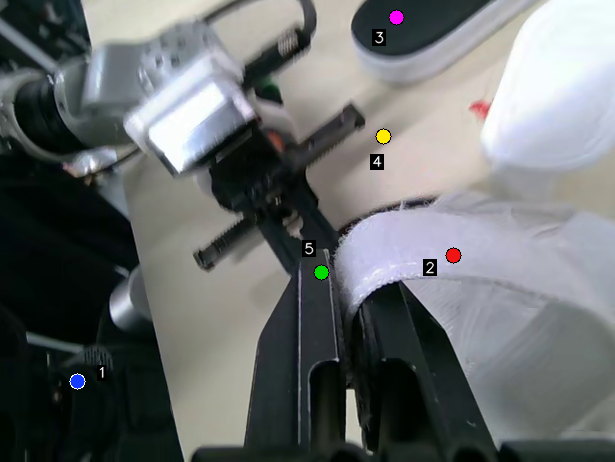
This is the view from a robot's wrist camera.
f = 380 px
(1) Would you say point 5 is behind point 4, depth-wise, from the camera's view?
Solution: No
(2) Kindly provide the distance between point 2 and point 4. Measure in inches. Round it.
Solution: 8 inches
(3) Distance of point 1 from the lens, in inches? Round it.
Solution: 12 inches
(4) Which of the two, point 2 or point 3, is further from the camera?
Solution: Point 3
